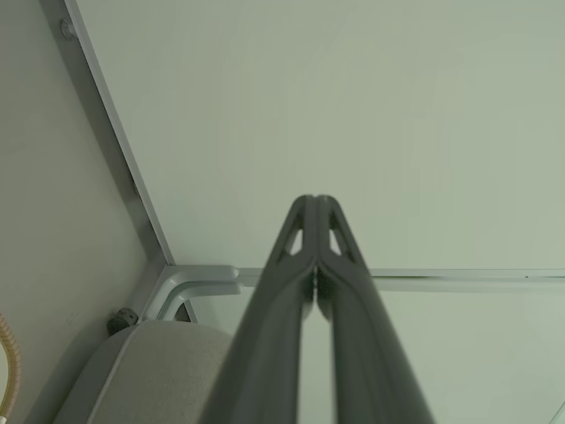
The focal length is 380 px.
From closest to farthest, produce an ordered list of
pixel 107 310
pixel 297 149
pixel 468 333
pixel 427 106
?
pixel 427 106 → pixel 297 149 → pixel 107 310 → pixel 468 333

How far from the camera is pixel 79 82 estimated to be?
72.6cm

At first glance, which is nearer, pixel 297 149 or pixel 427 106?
pixel 427 106

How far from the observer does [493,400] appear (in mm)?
1182

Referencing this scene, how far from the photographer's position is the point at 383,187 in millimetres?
738

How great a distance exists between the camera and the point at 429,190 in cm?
72.6

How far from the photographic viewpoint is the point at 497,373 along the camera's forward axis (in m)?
1.078

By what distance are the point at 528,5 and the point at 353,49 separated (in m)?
0.258

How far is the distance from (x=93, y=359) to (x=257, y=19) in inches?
25.92

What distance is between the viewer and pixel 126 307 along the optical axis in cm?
86.5

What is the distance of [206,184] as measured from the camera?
2.597ft

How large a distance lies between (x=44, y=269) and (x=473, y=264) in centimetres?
85.8

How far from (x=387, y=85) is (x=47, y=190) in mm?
608

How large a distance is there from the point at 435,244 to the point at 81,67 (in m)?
0.817

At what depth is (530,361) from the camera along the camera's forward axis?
102.3cm

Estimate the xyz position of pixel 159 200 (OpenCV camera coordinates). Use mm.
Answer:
(-266, -27, 837)

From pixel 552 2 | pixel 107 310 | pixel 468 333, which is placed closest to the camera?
pixel 552 2

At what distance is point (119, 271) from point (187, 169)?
0.306 meters

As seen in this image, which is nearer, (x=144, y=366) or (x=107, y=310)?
(x=144, y=366)

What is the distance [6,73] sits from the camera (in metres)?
0.568

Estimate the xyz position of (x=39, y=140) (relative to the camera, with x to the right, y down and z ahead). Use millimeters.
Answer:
(-406, -121, 639)

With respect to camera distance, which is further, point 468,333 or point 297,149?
point 468,333

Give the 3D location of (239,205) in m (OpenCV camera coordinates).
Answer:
(-0.089, -0.017, 0.817)
